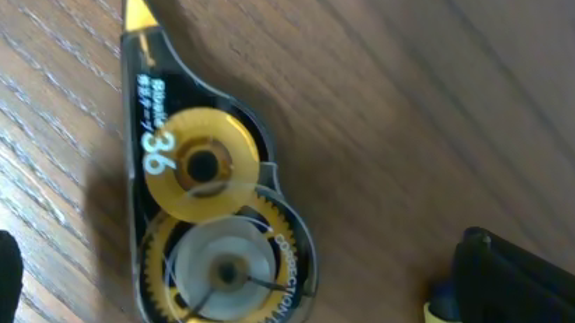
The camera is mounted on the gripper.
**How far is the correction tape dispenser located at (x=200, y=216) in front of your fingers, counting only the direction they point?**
Something like 2.0 centimeters.

